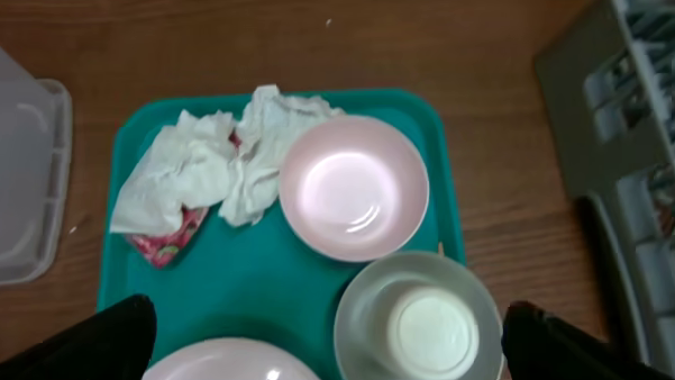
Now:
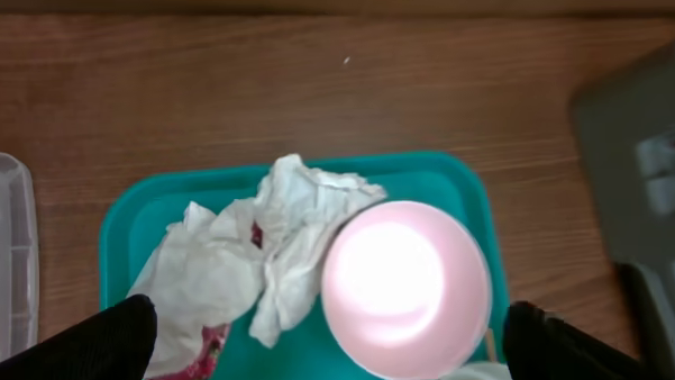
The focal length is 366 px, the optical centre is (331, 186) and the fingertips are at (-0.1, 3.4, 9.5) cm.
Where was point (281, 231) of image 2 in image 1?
[254, 139]
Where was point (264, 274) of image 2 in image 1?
[236, 169]
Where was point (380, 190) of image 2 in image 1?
[340, 113]
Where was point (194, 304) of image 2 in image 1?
[178, 188]
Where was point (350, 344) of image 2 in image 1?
[303, 229]
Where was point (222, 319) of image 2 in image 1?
[200, 203]
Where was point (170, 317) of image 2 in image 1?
[157, 195]
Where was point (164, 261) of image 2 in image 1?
[157, 151]
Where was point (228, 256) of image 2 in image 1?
[208, 152]
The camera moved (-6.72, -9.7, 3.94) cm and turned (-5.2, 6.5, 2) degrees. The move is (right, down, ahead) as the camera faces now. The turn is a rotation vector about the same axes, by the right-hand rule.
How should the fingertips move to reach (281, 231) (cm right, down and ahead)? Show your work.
In image 1: (254, 139)
Lens distortion: small
Without the rotation = (254, 139) rotated by (5.2, -6.5, -2) degrees = (205, 106)
Shift in y = 106 − 231 = -125 px
Pixels from centre = 106 − 186 = -80 px
Depth = (focal length × move down − pixels from centre × move ahead) / shift = (366 × (-9.7) − (-80) × 3.94) / (-125) = (-3550.2 − (-315.2)) / (-125) = -3235 / (-125) = 25.9 cm
Right of the camera = (x − centre x) × depth / focal length = (281 − 331) × 25.9 / 366 = -3.5 cm
Down from the camera = (y − centre y) × depth / focal length = (231 − 186) × 25.9 / 366 = 3.2 cm
From the fingertips = (right, down, depth) − fingertips = (-3.5, 3.2, 25.9) − (-0.1, 3.4, 9.5) = (-3.4, -0.2, 16.4) cm
Would closing now pinch that exact spot? no
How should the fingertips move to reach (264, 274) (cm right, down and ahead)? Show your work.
In image 1: (236, 169)
Lens distortion: small
Without the rotation = (236, 169) rotated by (5.2, -6.5, -2) degrees = (188, 138)
Shift in y = 138 − 274 = -136 px
Pixels from centre = 138 − 186 = -48 px
Depth = (focal length × move down − pixels from centre × move ahead) / shift = (366 × (-9.7) − (-48) × 3.94) / (-136) = (-3550.2 − (-189.12)) / (-136) = -3361.08 / (-136) = 24.7 cm
Right of the camera = (x − centre x) × depth / focal length = (264 − 331) × 24.7 / 366 = -4.5 cm
Down from the camera = (y − centre y) × depth / focal length = (274 − 186) × 24.7 / 366 = 5.9 cm
From the fingertips = (right, down, depth) − fingertips = (-4.5, 5.9, 24.7) − (-0.1, 3.4, 9.5) = (-4.4, 2.5, 15.2) cm
Would closing now pinch that exact spot? no
